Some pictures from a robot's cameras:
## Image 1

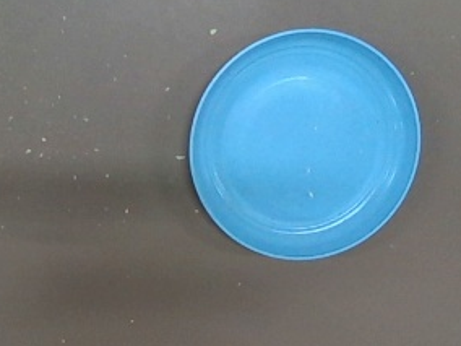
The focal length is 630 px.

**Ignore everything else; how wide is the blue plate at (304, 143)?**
roughly 20.0 cm

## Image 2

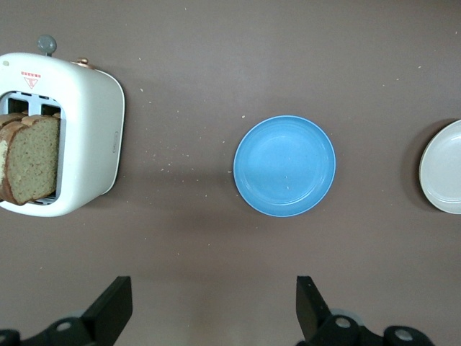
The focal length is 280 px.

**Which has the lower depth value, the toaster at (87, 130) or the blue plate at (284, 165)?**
Closer: the toaster

